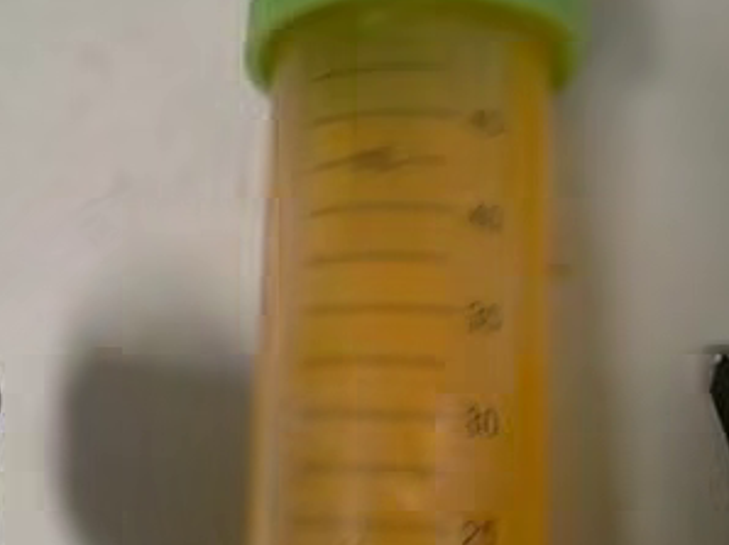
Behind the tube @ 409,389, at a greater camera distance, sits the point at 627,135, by 1.1 in.
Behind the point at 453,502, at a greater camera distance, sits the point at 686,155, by 1.1 in.
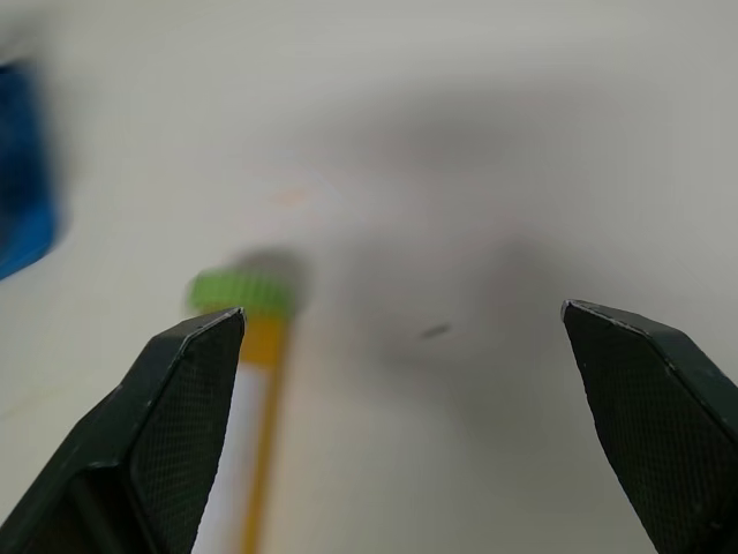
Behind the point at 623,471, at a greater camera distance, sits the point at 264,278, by 3.7 in.
